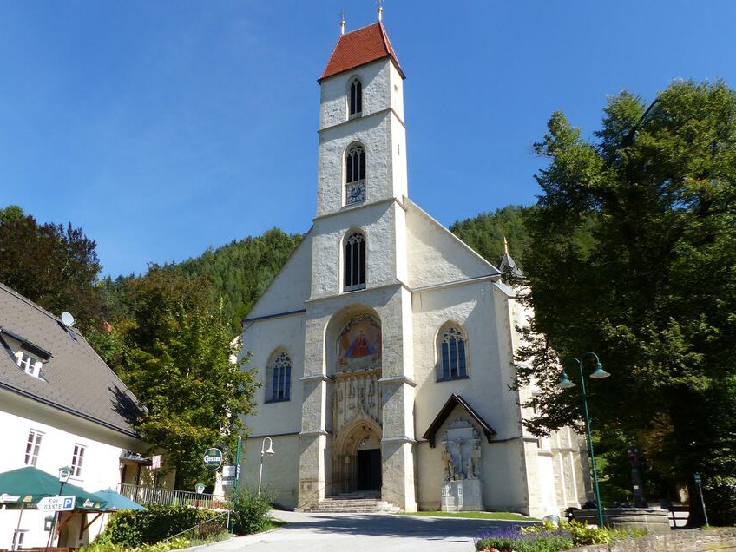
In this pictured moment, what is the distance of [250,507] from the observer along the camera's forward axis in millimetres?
17861

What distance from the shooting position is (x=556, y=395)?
19.2m

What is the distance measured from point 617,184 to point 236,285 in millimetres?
65559

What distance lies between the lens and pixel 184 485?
922 inches

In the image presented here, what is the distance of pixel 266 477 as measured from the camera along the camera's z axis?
30.5 meters

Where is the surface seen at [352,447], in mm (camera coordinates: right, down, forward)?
(-742, 8372, 29613)

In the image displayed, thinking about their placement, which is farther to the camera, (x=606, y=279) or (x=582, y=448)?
(x=582, y=448)

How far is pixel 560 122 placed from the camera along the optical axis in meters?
20.8

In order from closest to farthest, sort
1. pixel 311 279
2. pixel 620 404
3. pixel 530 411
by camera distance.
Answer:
pixel 620 404
pixel 530 411
pixel 311 279

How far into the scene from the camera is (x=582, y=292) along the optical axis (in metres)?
19.2

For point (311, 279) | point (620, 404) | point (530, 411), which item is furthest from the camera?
point (311, 279)

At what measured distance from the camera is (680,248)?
17.5 m

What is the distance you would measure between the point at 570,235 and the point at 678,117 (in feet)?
16.1

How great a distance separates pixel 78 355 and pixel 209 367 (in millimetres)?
4878

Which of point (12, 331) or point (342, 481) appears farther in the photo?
point (342, 481)

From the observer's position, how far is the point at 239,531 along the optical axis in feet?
58.4

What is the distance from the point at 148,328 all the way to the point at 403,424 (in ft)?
52.1

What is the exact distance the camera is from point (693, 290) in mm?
17001

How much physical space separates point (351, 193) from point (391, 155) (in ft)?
9.95

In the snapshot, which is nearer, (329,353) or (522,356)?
(522,356)

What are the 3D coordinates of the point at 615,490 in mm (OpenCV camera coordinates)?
(17461, 15137, 42632)

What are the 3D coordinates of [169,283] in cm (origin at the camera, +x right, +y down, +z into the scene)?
(-1156, 43, 3540)

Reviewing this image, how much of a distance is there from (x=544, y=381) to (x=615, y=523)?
6893mm
